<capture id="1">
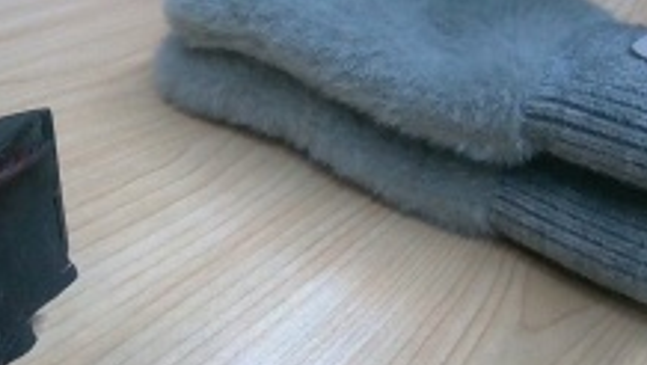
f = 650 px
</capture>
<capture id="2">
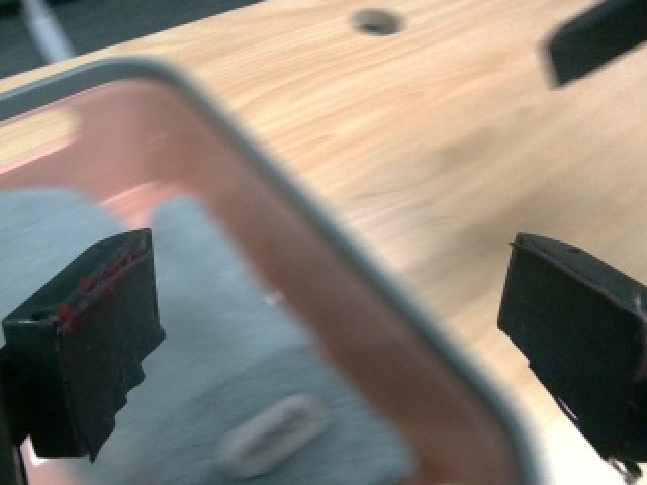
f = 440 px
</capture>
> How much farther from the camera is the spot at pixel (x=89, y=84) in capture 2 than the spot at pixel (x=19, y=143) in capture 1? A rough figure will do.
139mm
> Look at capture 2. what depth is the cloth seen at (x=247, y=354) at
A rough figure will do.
169mm
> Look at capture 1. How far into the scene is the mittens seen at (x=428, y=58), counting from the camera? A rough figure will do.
191mm
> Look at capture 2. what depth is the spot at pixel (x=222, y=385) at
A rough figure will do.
158mm
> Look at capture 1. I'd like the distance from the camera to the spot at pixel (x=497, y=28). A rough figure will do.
190mm
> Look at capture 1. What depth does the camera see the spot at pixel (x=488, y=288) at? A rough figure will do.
188mm
